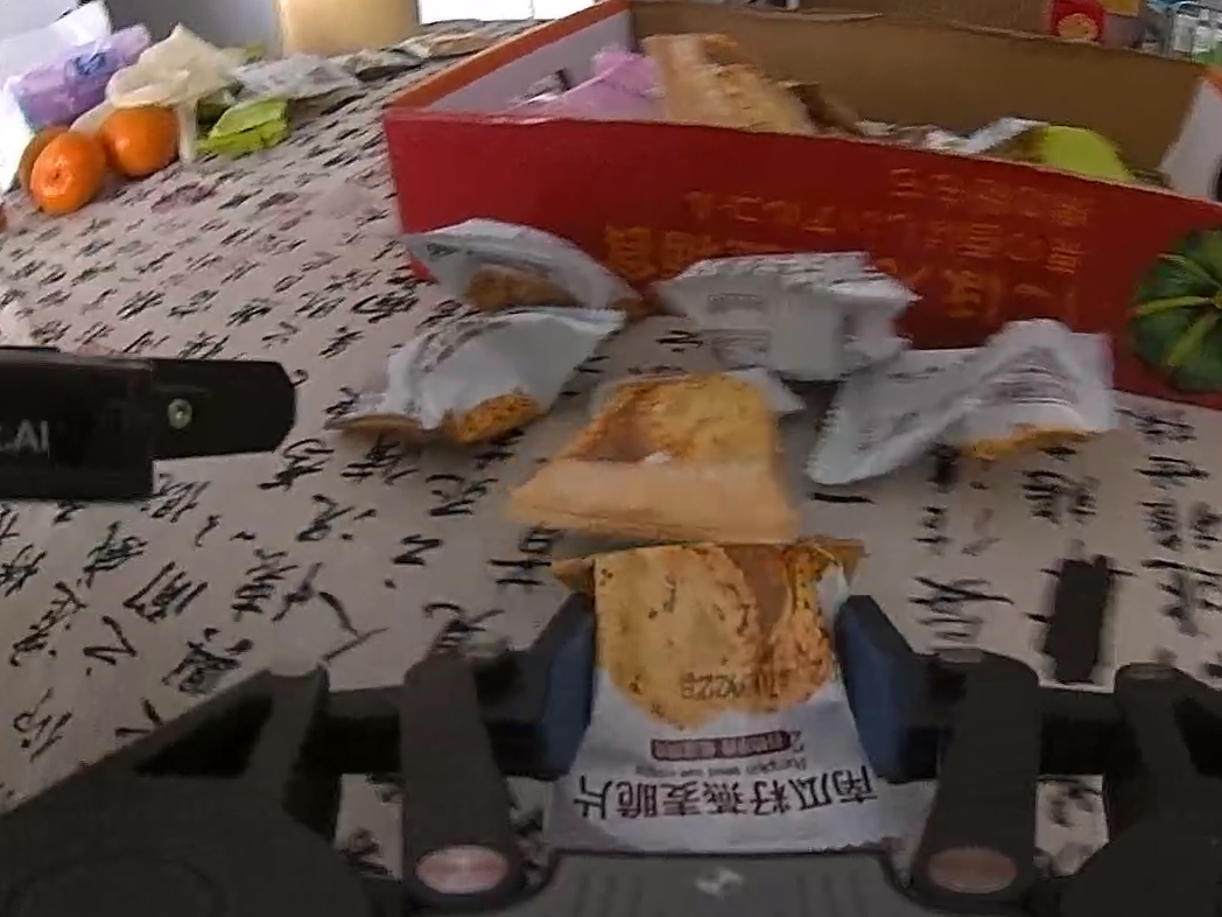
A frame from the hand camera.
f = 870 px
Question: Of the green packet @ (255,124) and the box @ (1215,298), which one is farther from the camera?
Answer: the green packet

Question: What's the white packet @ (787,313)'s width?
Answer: 3.2 centimetres

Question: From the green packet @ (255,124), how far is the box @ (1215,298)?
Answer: 52.0 centimetres

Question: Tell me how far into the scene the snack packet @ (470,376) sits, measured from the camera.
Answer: 22.0 centimetres

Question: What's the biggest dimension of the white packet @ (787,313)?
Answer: 5.3 centimetres

